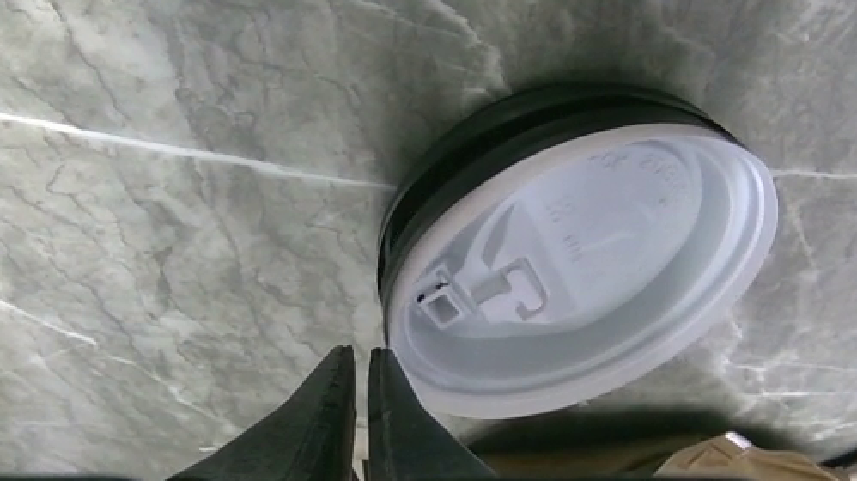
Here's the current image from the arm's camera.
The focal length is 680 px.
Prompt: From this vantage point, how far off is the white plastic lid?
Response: 17.8 centimeters

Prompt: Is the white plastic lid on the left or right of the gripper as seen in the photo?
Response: right

